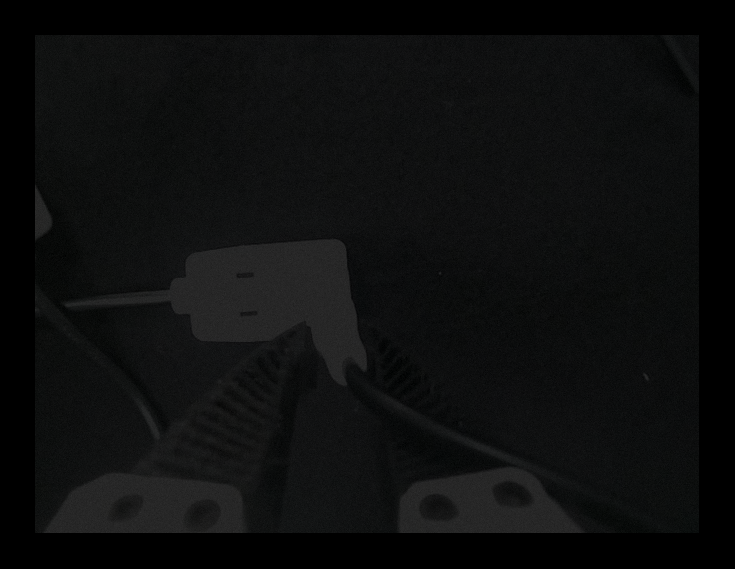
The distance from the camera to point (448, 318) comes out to 15.9 cm.
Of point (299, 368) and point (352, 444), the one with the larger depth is point (352, 444).
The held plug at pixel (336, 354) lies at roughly 12.2 cm from the camera.
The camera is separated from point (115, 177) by 15.8 cm.
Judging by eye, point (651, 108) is 14.8 cm from the camera.
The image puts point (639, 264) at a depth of 15.4 cm.
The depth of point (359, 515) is 16.9 cm.
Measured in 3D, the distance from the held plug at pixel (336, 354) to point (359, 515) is 8.0 cm.
